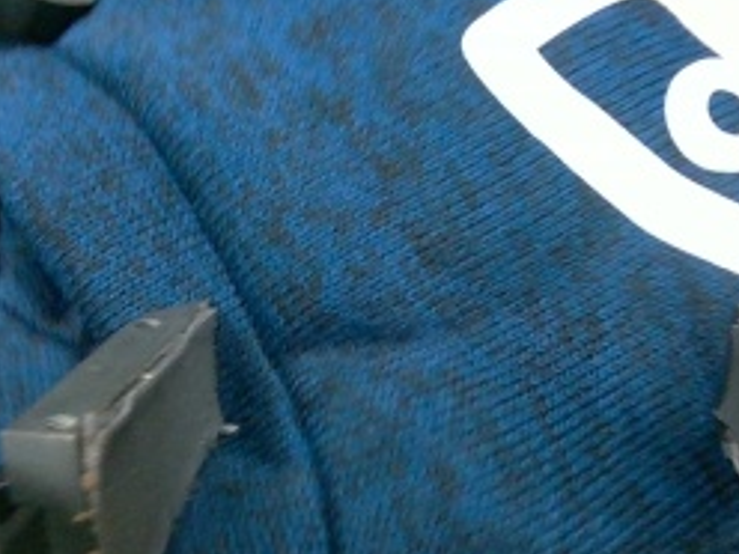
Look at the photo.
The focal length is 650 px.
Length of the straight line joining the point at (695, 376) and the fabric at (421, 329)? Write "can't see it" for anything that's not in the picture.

4.0 centimetres

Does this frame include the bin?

no

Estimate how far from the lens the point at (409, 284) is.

9.7 centimetres

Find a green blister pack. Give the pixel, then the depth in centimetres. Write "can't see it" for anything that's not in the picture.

can't see it

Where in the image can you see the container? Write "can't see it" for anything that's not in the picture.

can't see it

